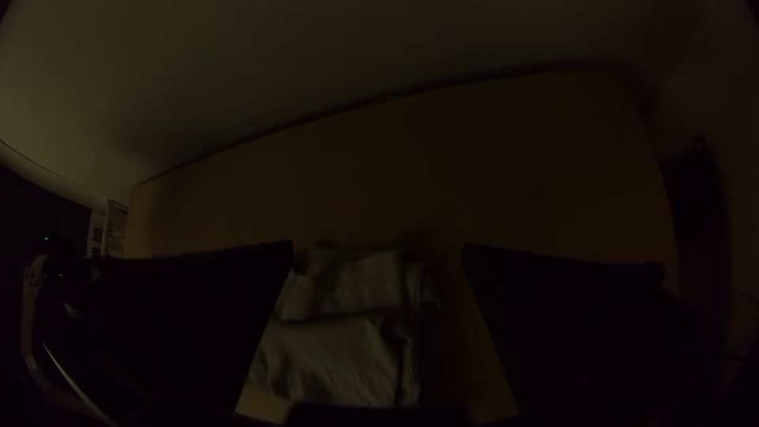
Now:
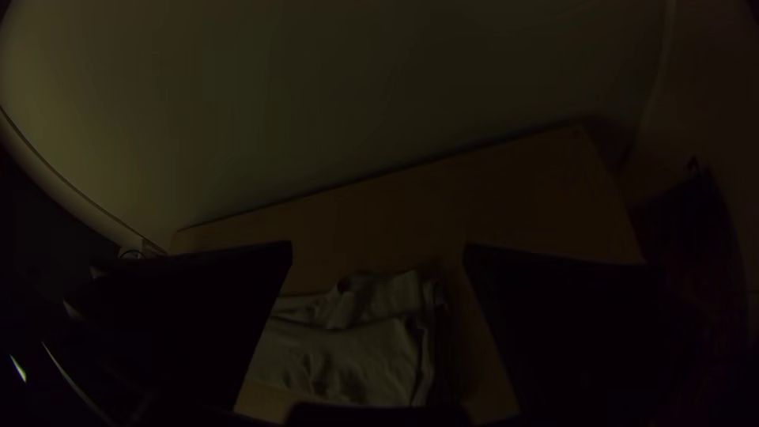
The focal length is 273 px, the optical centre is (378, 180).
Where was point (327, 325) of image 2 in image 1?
[282, 315]
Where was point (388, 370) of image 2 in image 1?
[360, 380]
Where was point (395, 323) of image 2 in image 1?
[367, 325]
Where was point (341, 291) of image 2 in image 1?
[298, 274]
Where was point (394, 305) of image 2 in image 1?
[365, 298]
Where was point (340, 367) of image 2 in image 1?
[301, 367]
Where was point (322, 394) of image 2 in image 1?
[285, 395]
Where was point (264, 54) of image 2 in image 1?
out of view
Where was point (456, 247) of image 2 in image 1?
[454, 216]
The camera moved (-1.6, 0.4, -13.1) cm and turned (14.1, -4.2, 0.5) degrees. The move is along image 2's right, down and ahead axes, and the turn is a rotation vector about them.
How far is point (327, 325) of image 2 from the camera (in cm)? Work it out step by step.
In image 1: (282, 315)
Lens distortion: too large to triangulate
Estimated depth ≈ 37.4 cm
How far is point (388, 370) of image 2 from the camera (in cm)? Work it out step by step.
In image 1: (360, 380)
Lens distortion: too large to triangulate
Estimated depth ≈ 30.2 cm
